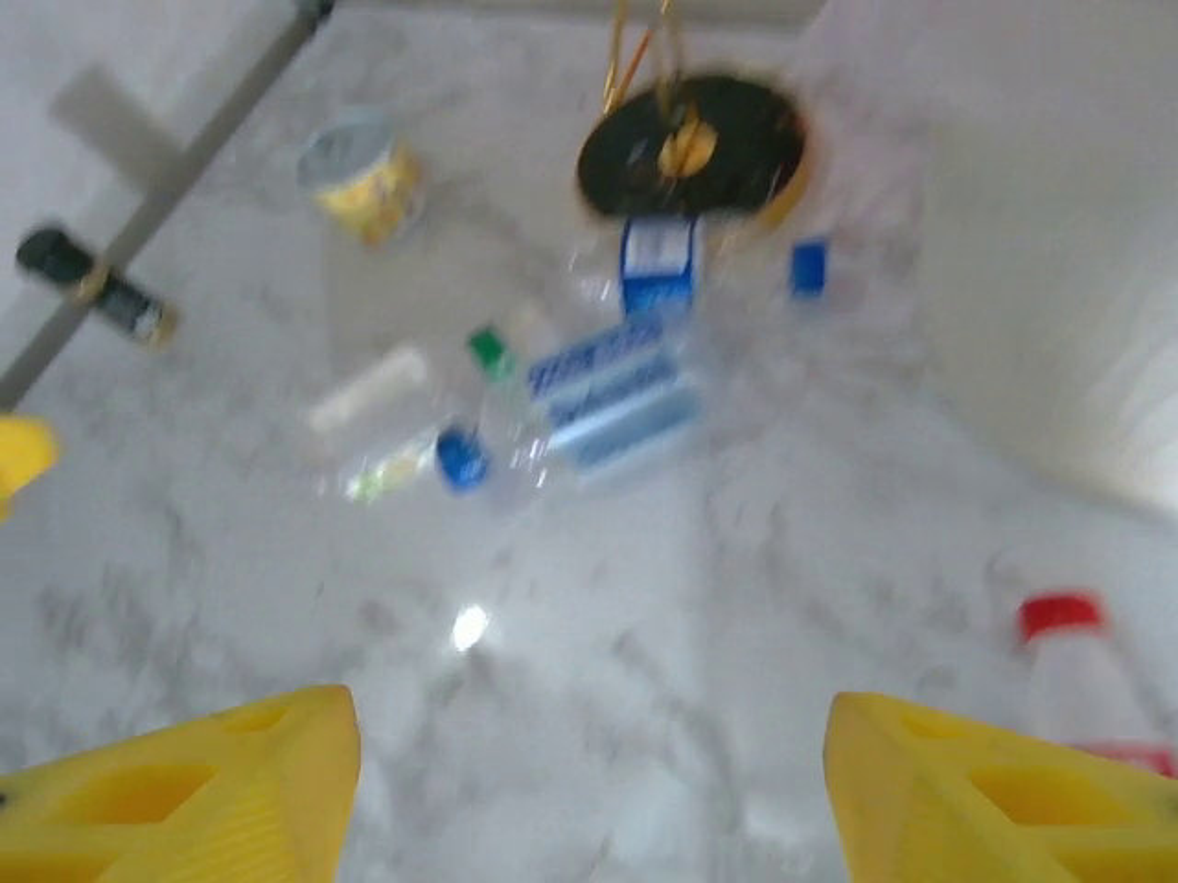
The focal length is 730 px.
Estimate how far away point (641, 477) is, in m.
0.40
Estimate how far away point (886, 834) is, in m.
0.08
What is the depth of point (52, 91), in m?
0.60
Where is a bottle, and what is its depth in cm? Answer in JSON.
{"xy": [1086, 707], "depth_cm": 27.4}
